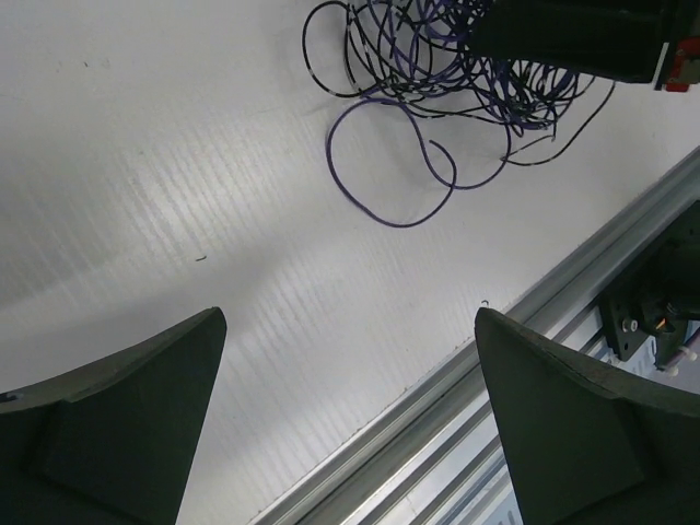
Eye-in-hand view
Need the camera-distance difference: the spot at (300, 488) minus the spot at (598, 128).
-11cm
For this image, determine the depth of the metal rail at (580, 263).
34cm
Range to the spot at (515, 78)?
24cm
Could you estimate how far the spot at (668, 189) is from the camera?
40cm
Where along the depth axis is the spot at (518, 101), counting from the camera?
24cm
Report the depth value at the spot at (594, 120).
33cm
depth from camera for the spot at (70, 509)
7cm
